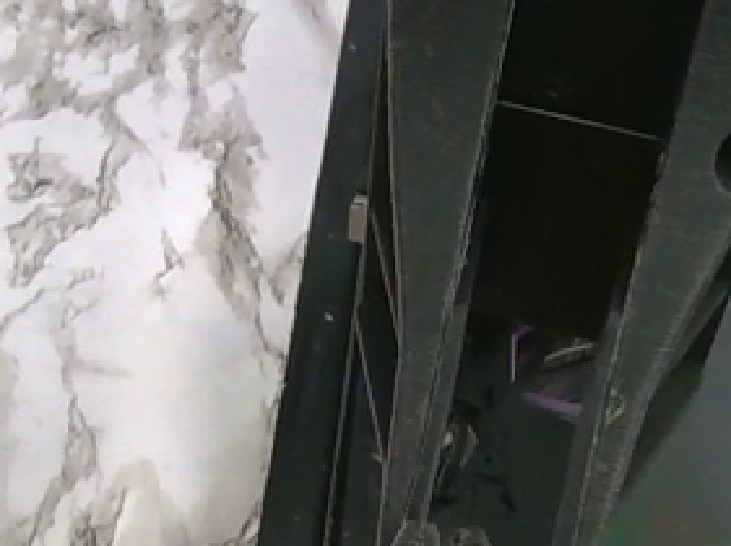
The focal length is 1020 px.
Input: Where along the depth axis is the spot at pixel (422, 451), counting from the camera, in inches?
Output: about 6.2 inches
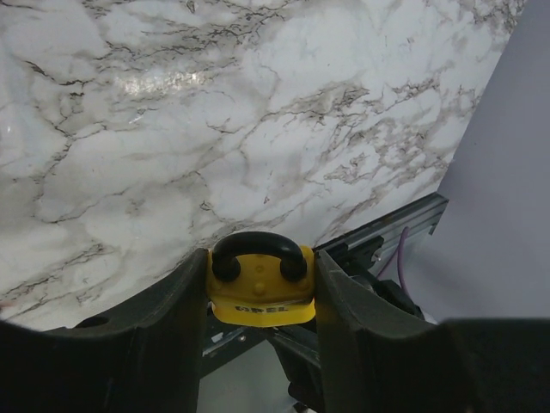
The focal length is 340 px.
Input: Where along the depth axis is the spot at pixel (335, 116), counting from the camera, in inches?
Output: about 13.2 inches
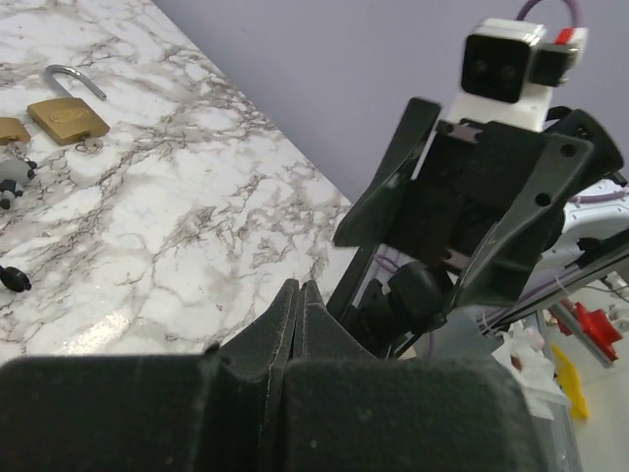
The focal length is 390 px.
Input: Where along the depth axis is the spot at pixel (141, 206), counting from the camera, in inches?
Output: about 17.6 inches
